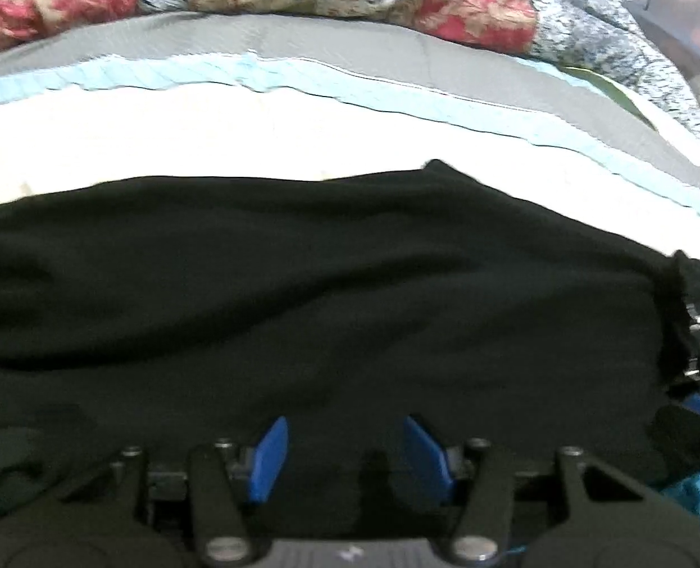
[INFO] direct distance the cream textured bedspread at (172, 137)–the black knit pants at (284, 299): 8 inches
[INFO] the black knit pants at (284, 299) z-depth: 8 inches
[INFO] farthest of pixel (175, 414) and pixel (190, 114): pixel (190, 114)
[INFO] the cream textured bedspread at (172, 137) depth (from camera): 13 inches
